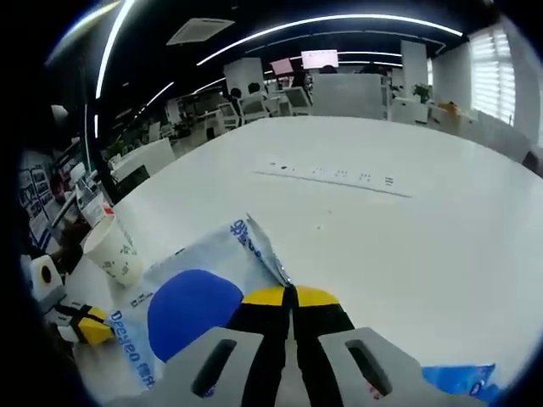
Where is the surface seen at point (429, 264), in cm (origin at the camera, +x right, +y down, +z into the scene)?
(14.7, 5.9, 13.5)

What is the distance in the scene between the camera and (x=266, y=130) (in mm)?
671

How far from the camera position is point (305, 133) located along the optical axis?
538 millimetres

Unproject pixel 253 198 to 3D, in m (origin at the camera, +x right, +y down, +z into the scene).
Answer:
(-0.053, -0.012, 0.277)

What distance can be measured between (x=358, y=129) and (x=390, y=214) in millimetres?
442

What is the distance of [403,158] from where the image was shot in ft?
1.058

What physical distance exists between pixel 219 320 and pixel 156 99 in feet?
18.227

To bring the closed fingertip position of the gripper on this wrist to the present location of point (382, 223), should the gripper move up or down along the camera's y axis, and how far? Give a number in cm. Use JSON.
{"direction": "up", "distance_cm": 3.5}

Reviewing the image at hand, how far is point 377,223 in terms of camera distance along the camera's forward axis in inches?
7.71

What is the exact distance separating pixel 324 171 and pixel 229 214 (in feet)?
0.586

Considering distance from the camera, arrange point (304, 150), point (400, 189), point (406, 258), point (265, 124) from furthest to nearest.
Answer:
point (265, 124) → point (304, 150) → point (400, 189) → point (406, 258)

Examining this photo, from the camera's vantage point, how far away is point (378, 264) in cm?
15.3

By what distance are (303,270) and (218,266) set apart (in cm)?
8.0

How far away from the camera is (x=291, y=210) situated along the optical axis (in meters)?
0.240

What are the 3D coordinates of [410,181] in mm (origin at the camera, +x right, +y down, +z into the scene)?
(211, -44, 254)

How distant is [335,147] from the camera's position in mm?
411

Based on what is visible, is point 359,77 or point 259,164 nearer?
point 259,164

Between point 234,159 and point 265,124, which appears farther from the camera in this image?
point 265,124

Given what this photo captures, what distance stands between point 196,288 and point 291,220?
13.9 centimetres

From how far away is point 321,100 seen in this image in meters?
1.044

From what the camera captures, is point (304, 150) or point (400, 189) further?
point (304, 150)

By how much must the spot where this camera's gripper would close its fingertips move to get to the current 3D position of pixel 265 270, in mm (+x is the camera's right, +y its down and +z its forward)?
(-28, -4, 10)

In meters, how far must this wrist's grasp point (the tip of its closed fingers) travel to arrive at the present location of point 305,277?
0.033

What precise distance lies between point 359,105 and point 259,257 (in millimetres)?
1133

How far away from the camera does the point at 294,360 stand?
91mm

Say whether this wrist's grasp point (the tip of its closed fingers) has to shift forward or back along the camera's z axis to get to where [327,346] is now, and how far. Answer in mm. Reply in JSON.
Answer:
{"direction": "back", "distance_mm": 79}

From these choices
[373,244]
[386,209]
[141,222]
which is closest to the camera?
[373,244]
